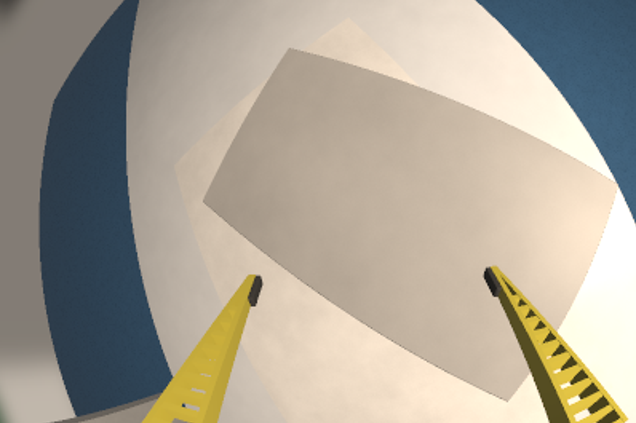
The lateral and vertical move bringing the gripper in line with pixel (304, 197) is 3.9 cm to the left and 0.2 cm up.
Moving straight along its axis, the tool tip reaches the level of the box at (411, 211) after 4.8 cm.
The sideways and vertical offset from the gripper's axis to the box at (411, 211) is 2.3 cm to the right and 0.6 cm up.
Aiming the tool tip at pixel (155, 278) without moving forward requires 25.2 cm to the left and 15.3 cm down.
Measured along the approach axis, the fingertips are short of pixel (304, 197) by 7.1 cm.
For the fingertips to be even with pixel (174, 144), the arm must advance 23.2 cm.
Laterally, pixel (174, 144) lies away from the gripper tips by 23.6 cm to the left.
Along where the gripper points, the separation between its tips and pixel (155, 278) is 13.1 cm.
